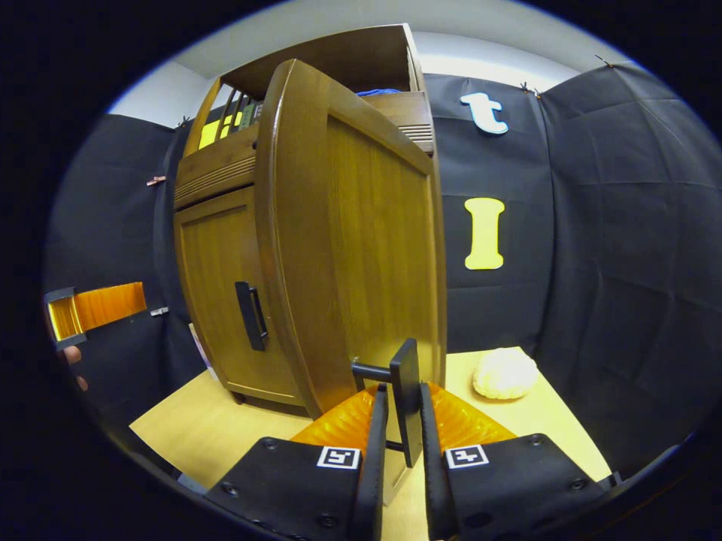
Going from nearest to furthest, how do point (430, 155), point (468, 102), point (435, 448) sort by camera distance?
point (435, 448), point (430, 155), point (468, 102)

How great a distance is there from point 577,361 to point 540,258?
567 millimetres

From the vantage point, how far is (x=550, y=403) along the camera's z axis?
368mm

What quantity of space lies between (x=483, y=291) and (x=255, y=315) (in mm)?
868

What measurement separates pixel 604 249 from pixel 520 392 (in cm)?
67.6

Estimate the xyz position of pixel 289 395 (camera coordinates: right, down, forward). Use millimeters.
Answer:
(-177, 321, 473)

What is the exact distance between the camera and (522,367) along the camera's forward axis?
45.8 cm

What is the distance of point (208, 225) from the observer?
0.398 meters

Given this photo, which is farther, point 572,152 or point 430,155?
point 572,152

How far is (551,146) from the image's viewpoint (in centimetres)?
71.5

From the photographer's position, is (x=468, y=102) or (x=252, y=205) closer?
(x=252, y=205)

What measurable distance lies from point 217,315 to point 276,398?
0.263 metres

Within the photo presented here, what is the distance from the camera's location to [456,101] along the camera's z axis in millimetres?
765

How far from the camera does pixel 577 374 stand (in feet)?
2.053

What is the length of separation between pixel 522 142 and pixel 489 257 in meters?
0.644

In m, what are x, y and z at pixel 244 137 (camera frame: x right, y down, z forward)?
(-0.232, -0.279, 0.352)

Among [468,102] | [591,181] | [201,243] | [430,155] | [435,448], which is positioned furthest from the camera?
[468,102]

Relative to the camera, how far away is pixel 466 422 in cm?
7.8

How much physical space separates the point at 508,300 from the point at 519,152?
762 mm

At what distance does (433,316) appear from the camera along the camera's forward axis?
1.133 feet

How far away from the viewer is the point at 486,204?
836 mm

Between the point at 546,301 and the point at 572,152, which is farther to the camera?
the point at 546,301

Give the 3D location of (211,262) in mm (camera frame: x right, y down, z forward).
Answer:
(-298, -19, 412)
